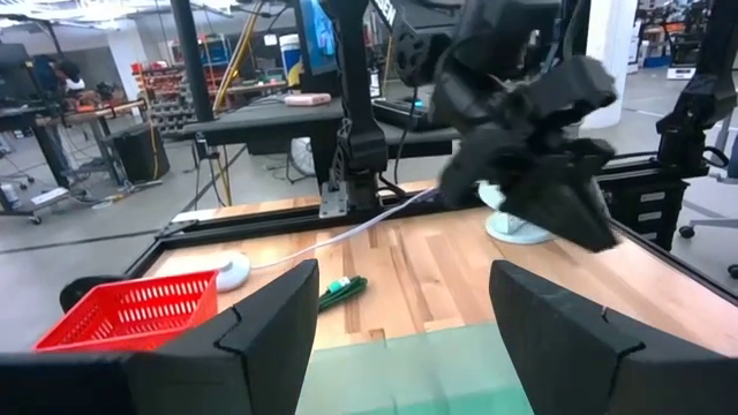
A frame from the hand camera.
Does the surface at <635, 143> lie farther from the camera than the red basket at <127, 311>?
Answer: Yes
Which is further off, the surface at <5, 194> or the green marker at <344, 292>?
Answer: The surface at <5, 194>
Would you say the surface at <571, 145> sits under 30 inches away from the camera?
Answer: Yes
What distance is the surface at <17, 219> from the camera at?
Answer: 340 centimetres
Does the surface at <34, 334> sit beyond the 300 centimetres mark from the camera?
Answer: No
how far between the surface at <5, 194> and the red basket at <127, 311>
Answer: 408 centimetres
